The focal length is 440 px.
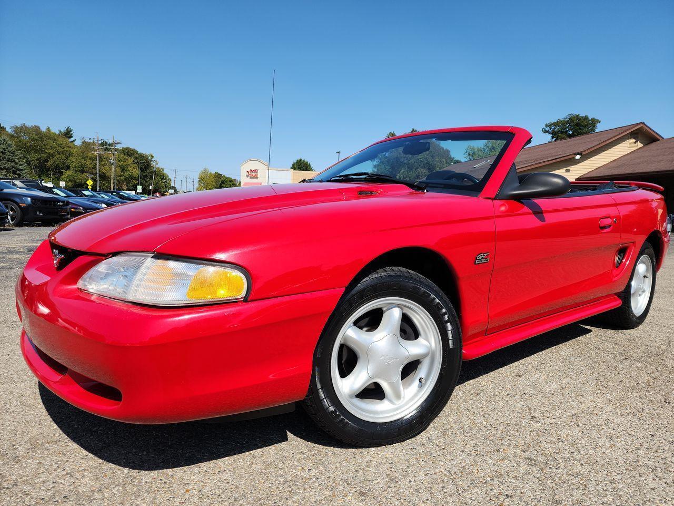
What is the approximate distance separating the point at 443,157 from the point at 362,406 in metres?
1.53

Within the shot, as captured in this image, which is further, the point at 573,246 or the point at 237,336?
the point at 573,246

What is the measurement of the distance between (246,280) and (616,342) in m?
2.86

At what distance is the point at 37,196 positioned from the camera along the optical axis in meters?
11.8

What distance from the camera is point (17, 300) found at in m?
1.87

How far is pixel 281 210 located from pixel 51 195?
43.9 ft

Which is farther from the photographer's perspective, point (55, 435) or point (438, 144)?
point (438, 144)

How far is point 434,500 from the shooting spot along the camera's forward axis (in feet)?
4.66

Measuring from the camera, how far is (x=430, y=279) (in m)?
2.00

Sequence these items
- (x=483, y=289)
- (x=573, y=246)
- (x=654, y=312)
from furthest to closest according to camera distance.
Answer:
1. (x=654, y=312)
2. (x=573, y=246)
3. (x=483, y=289)

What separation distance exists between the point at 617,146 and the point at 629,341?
70.9 feet

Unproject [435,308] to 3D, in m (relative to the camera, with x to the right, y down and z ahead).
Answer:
(0.40, 0.23, 1.80)

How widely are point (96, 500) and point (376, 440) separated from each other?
0.95 m

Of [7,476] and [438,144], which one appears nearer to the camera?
[7,476]

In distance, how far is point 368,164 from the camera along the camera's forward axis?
2770 millimetres

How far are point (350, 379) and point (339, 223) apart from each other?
605 mm

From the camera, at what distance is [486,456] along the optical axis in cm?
168

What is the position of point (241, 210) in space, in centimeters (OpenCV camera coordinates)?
(-37, -16, 169)

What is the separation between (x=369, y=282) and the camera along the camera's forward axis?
163 centimetres

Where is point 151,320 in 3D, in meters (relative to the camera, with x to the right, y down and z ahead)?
(-0.54, 0.20, 1.29)

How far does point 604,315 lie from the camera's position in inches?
133

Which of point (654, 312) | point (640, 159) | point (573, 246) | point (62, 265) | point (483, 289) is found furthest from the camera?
point (640, 159)

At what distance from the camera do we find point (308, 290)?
1.47 meters
